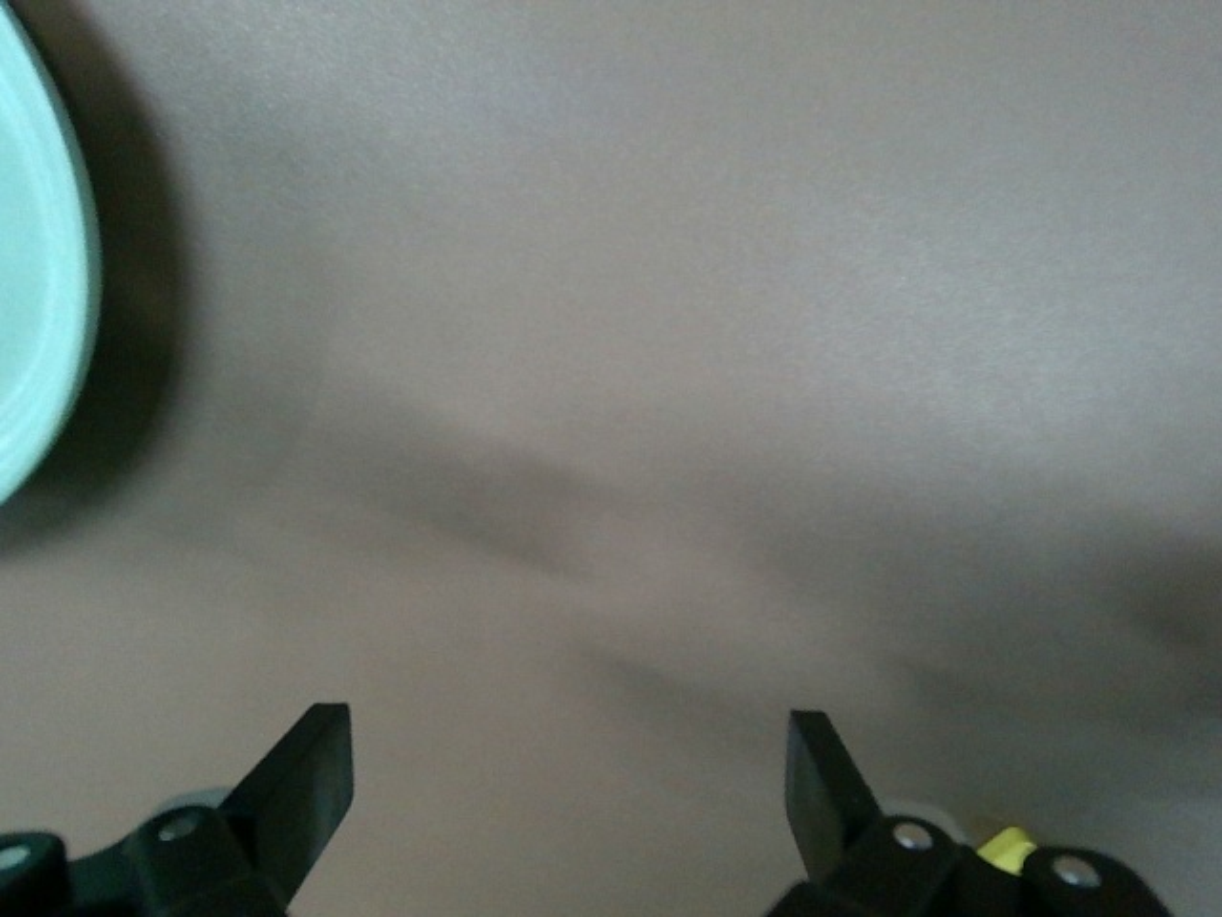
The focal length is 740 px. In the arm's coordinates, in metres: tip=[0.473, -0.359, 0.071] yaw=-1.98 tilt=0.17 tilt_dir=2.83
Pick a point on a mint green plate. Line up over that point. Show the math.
Mint green plate: at (35, 138)
Spot straight below the gripper: (580, 598)
Gap right in the image ≈ -0.124 m
Gap up in the image ≈ 0.136 m
Image right, in the arm's axes = (cos(yaw), sin(yaw)) = (cos(-1.98), sin(-1.98)) = (-0.398, -0.917)
Image up, in the arm's axes = (-sin(yaw), cos(yaw)) = (0.917, -0.398)
Move = gap right * image right + gap up * image up = -0.124 * (-0.398, -0.917) + 0.136 * (0.917, -0.398) = (0.174, 0.060) m
Goal = tip + move = (0.473, -0.359) + (0.174, 0.060) = (0.647, -0.299) m
Distance to move = sqrt(0.174^2 + 0.060^2) = 0.184 m
Already lined up (within 0.02 m)? 0.184 >= 0.02, so no
